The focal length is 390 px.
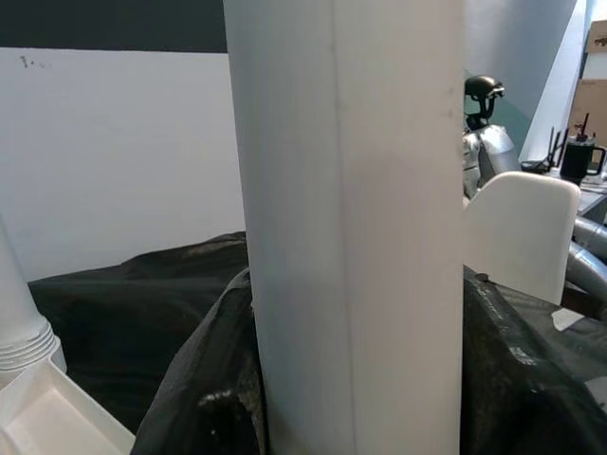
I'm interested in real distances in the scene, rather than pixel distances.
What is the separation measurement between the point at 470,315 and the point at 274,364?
0.034m

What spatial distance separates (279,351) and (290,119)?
0.037 meters

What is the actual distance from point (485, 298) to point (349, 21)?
5.1cm

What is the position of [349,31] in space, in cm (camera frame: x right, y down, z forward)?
(0.6, -2.7, 5.3)

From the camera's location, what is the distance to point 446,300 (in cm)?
6.1

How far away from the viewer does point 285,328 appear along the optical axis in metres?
0.061

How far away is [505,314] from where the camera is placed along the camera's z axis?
0.209ft

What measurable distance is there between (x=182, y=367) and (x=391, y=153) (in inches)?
1.78

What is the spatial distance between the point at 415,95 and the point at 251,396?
0.052m

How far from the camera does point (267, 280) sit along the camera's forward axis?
62 mm

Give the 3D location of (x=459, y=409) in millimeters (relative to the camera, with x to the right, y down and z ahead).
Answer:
(26, 31, 65)

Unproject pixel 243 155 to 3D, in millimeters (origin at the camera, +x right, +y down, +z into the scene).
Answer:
(-11, -12, 64)

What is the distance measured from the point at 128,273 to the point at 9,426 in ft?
0.852

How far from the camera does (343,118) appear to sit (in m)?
0.054

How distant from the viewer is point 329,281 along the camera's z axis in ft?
0.185

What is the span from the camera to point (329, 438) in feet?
0.199

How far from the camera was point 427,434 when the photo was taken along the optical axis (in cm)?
6.1

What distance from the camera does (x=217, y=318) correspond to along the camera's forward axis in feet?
0.221
